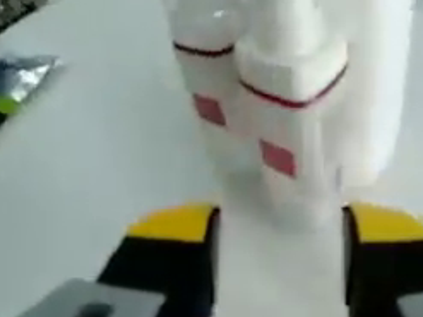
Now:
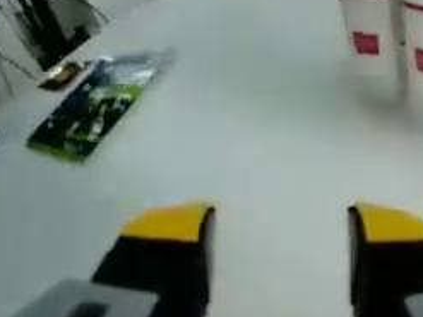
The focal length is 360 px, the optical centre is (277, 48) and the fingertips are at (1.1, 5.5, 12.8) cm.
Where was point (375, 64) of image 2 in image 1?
[222, 136]
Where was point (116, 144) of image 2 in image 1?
out of view
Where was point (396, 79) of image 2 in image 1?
[248, 159]
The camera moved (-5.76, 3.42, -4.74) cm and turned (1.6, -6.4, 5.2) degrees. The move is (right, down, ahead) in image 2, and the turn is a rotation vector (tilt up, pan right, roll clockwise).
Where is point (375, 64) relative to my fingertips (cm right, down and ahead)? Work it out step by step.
Same point in image 1: (222, 136)
Lens distortion: small
Without the rotation = (222, 136) rotated by (-1.6, 6.4, -5.2) degrees = (271, 149)
Shift in x = 271 - 375 = -104 px
Pixels from centre = 271 - 277 = -6 px
Depth = (focal length * move right - pixels from centre * move ahead) / shift = (360 * (-5.76) - (-6) * (-4.74)) / (-104) = (-2073.6 - 28.44) / (-104) = -2102.04 / (-104) = 20.2 cm
Right of the camera: about 5.7 cm
Down from the camera: about 0.9 cm
Offset = (right, down, depth) - fingertips = (5.7, 0.9, 20.2) - (1.1, 5.5, 12.8) = (4.6, -4.6, 7.4) cm
If I closed now, would that point be between the fingertips? no
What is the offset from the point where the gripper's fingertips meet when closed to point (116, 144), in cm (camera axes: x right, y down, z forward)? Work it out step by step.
Same point in image 1: out of view, so can't triangulate
Estimated depth: about 25.1 cm
Right of the camera: about -12.4 cm
Down from the camera: about 7.4 cm
Offset = (right, down, depth) - fingertips = (-12.4, 7.4, 25.1) - (1.1, 5.5, 12.8) = (-13.5, 1.9, 12.3) cm
If I closed now, would that point be between the fingertips? no
